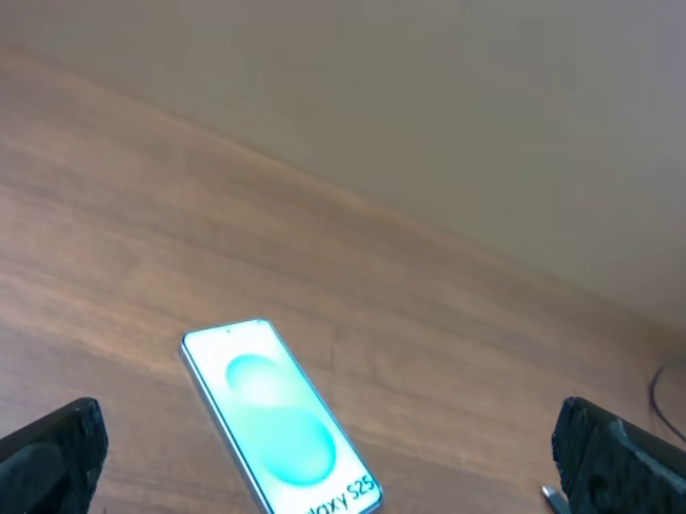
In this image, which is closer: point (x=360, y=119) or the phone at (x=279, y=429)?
phone at (x=279, y=429)

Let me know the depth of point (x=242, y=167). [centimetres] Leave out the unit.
53.4

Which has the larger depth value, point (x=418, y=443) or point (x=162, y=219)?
point (x=162, y=219)

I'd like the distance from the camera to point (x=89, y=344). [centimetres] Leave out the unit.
26.8

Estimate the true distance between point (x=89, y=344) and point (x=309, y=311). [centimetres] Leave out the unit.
16.8

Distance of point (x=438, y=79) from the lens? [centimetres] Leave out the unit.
54.9

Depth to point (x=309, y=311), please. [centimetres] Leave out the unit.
38.5

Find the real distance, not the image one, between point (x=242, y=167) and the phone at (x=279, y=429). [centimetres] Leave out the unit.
34.2

